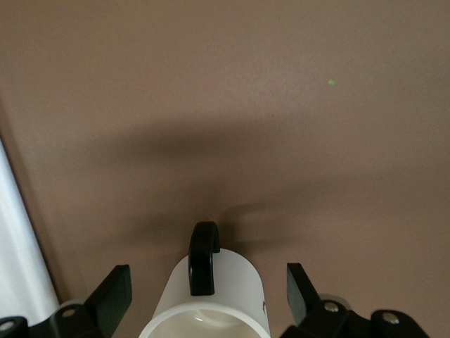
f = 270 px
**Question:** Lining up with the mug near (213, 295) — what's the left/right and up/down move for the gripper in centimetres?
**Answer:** right by 0.2 / down by 2.9

